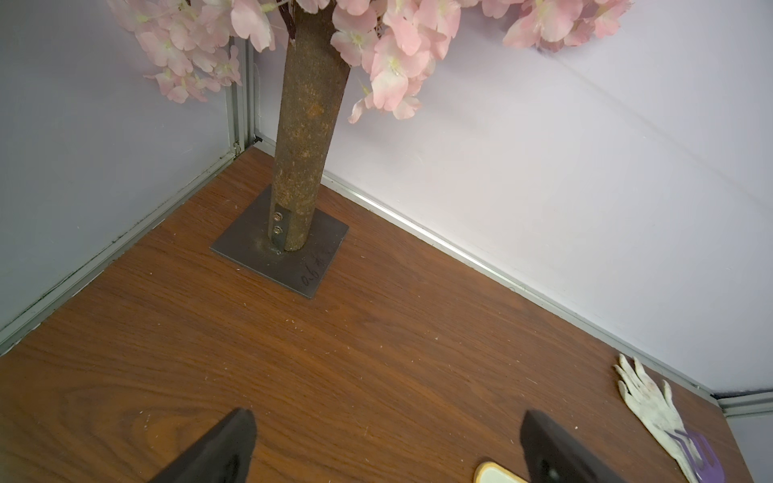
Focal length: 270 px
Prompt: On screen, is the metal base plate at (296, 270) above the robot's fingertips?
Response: yes

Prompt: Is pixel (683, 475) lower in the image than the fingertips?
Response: yes

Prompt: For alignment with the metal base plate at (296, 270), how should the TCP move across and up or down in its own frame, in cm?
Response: 12.6 centimeters to the left; 9.6 centimeters down

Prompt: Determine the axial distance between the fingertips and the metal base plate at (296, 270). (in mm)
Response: 267 millimeters

